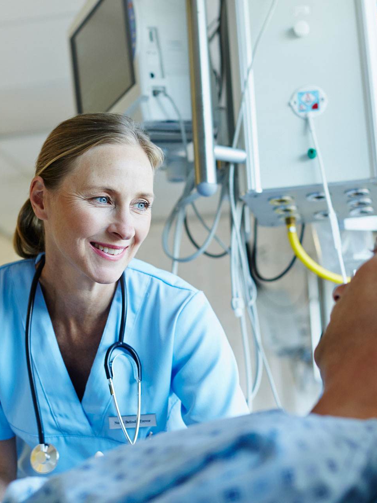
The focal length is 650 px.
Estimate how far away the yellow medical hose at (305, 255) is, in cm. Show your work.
Endpoints: (285, 219), (338, 283)
Actual span ≈ 19.7 cm
Apparent span = √((338 - 285)² + (283 - 219)²) = 83 px
Distance = focal length · actual span / apparent span = 650 · 19.7 / 83 = 154.3 cm
